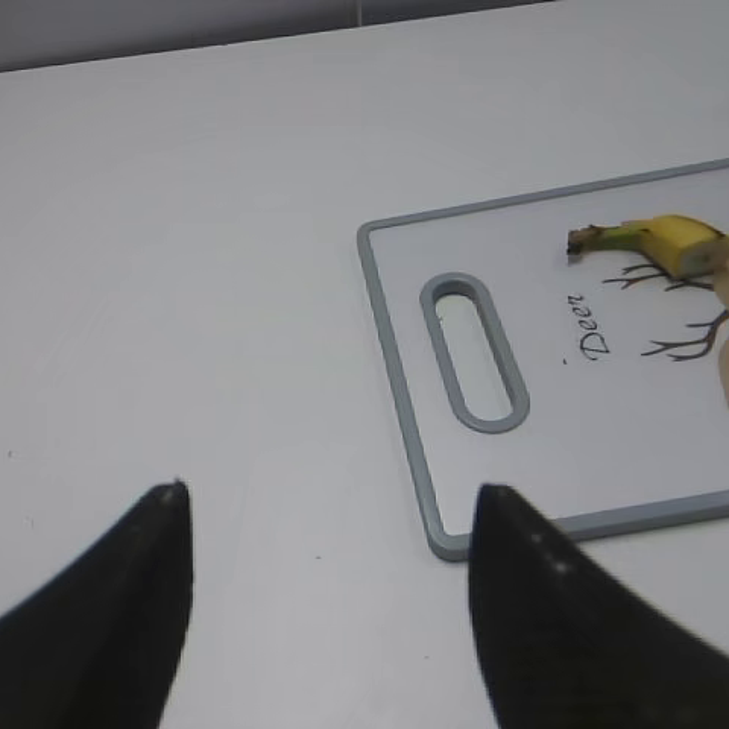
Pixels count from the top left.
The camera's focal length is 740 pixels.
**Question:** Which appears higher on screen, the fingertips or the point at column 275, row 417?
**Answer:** The point at column 275, row 417 is higher in the picture.

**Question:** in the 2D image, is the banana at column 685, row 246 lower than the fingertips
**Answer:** No.

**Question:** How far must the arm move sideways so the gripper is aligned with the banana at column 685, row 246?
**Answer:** Should be 194 mm right.

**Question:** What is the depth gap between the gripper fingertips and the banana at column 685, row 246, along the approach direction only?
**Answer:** Around 296 mm to go.

